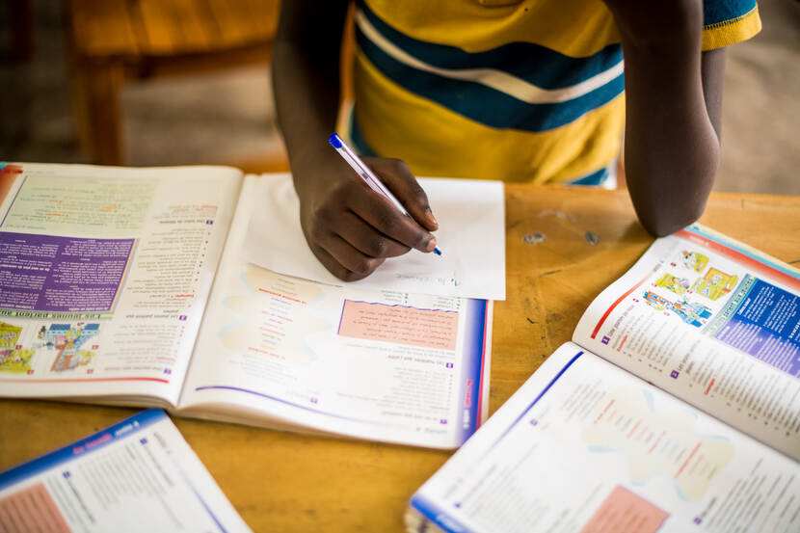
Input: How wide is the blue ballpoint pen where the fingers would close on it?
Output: 0.008 m
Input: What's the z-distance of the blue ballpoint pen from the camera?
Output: 0.650 m
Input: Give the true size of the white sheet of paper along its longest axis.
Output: 0.194 m
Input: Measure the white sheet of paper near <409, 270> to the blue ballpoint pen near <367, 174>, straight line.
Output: 0.078 m
